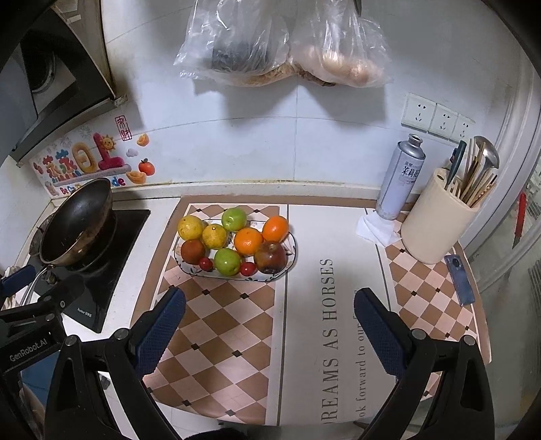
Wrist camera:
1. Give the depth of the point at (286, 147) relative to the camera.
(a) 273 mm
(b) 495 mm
b
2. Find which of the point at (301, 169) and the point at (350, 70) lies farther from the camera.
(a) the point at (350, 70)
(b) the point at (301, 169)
b
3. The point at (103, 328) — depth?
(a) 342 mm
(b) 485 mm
a
